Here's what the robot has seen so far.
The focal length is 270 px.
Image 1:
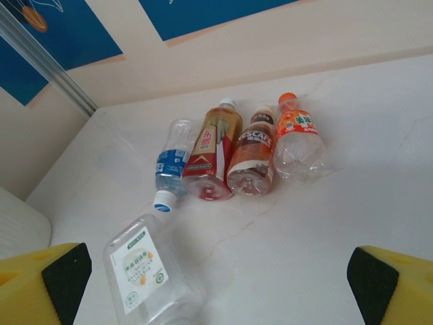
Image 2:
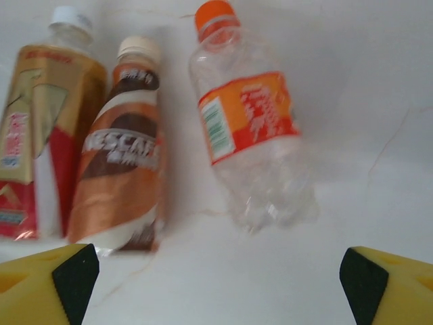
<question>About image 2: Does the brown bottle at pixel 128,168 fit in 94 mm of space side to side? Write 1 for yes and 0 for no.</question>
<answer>1</answer>
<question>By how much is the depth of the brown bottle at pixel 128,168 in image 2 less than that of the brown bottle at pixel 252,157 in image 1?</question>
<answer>168 mm</answer>
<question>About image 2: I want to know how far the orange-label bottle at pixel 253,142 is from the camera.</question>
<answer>141 mm</answer>
